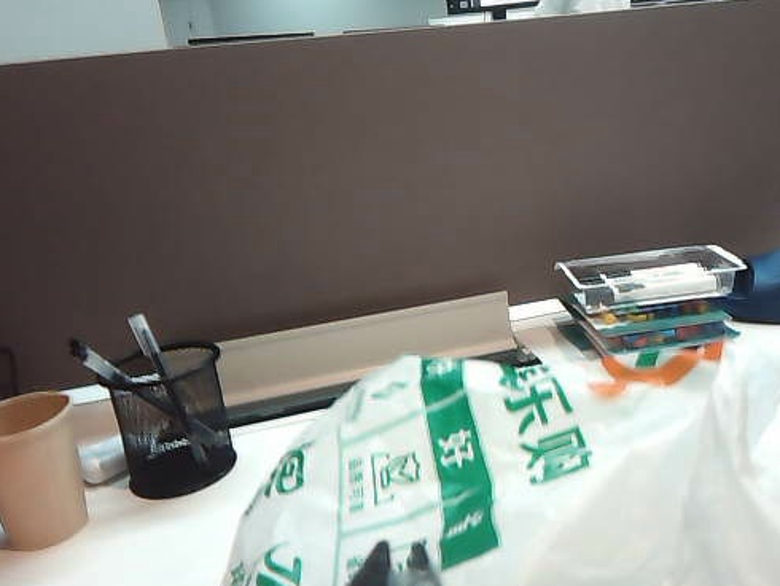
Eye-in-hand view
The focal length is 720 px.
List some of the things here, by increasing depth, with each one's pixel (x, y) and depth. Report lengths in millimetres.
- pen: [85, 354]; 551 mm
- black mesh pen holder: [174, 432]; 569 mm
- pen: [139, 325]; 613 mm
- clear plastic box: [678, 274]; 749 mm

